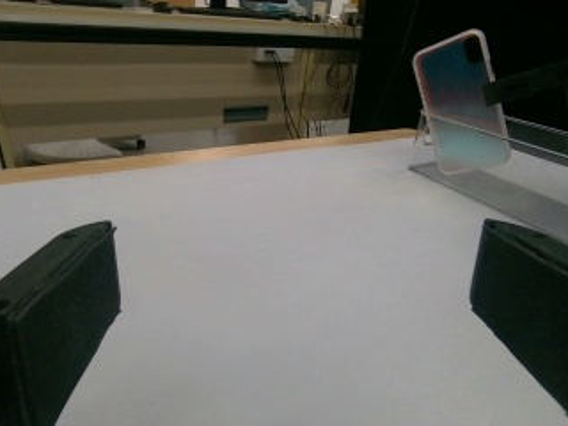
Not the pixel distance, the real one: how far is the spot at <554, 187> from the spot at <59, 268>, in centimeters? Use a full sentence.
The distance of the spot at <554, 187> from the spot at <59, 268> is about 51.7cm.

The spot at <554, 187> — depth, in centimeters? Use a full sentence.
From where the picture was taken, the spot at <554, 187> is about 45.3cm away.

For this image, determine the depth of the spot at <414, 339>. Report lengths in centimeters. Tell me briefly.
Measured from the camera, the spot at <414, 339> is 23.2cm away.

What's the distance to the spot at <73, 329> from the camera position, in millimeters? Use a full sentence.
The z-distance from the camera to the spot at <73, 329> is 68mm.

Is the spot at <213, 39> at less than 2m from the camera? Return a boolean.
True

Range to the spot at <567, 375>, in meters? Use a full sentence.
The spot at <567, 375> has a depth from the camera of 0.080m.

